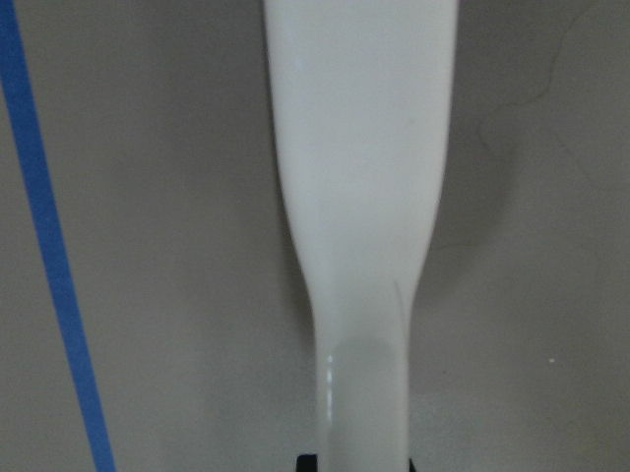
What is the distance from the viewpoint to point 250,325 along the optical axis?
0.183 metres

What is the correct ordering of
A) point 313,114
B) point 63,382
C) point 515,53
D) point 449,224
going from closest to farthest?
point 313,114 → point 515,53 → point 449,224 → point 63,382

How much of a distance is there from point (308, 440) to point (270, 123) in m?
0.143

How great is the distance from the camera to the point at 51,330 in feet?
0.614

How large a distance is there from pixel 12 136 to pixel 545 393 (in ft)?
0.745

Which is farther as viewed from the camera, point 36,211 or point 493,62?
point 36,211

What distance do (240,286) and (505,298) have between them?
101mm

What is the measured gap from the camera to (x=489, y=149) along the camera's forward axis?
0.151m

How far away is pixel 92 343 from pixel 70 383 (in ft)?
0.085

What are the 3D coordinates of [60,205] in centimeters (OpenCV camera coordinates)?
(-9.2, -1.1, 16.4)

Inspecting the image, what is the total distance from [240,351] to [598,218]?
0.471ft

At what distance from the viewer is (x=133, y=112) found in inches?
5.90

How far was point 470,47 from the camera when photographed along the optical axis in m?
0.138

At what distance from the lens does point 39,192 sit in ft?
0.533

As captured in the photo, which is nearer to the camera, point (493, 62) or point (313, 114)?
point (313, 114)

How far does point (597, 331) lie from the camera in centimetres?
17.8

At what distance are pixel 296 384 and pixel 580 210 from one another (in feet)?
0.423

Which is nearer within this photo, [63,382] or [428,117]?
[428,117]

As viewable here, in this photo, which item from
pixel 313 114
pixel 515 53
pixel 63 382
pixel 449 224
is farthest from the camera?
pixel 63 382

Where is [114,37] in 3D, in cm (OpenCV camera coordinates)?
(-6.2, -6.1, 14.1)

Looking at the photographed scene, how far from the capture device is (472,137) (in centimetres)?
14.9

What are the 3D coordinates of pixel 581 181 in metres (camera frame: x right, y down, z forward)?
(0.090, -0.018, 0.154)

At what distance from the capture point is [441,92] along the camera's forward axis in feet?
0.403
